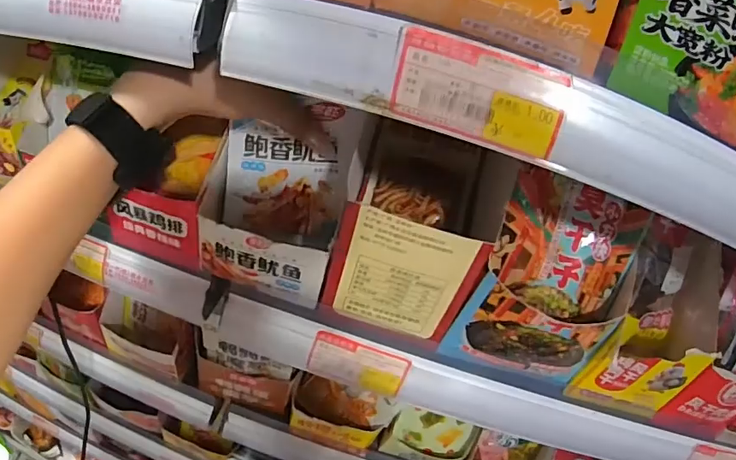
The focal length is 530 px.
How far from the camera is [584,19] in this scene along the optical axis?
189 millimetres

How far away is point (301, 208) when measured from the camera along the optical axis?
376mm

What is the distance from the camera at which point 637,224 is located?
321 mm

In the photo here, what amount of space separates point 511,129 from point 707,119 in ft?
0.32

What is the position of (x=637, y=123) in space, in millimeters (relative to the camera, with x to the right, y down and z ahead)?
(118, -43, 200)

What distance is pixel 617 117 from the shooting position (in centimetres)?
20.0

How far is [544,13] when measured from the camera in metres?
0.19

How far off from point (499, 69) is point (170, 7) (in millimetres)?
143

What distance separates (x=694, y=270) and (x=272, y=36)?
0.35m

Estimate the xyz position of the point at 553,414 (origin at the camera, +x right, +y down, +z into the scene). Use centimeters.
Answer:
(14.7, 13.5, 36.5)

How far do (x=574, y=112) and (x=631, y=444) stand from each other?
0.30 metres

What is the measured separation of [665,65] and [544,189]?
0.14 metres

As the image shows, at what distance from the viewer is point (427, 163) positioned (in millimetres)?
433

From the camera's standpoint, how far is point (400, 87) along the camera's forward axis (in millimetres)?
208

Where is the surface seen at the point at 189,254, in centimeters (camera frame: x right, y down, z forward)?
(-12.6, 1.8, 35.8)

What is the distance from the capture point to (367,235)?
30.5cm

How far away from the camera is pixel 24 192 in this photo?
8.52 inches
